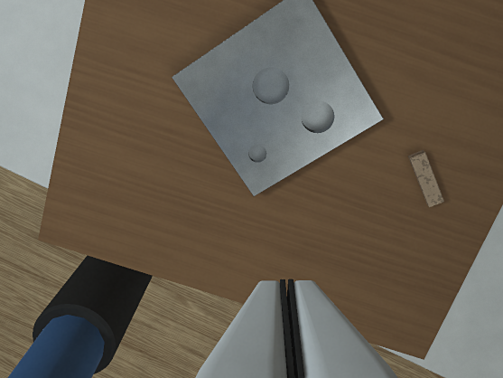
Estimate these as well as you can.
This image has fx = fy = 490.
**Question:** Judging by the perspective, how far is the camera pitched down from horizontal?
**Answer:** ~70 degrees

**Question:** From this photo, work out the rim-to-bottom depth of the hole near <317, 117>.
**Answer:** ~1.0 centimetres

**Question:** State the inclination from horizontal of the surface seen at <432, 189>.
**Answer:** ~0 degrees

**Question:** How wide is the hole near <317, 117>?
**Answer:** ~2.9 centimetres

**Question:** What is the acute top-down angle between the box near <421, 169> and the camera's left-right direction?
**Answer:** ~65 degrees

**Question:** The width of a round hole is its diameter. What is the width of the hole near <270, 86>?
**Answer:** ~3.2 centimetres

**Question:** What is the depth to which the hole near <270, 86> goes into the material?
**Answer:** ~0.6 centimetres

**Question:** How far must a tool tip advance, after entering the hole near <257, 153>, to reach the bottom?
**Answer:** ~0.5 centimetres

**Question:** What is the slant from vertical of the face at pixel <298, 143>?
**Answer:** ~90 degrees

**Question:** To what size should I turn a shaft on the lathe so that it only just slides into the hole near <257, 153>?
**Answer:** ~1.7 centimetres

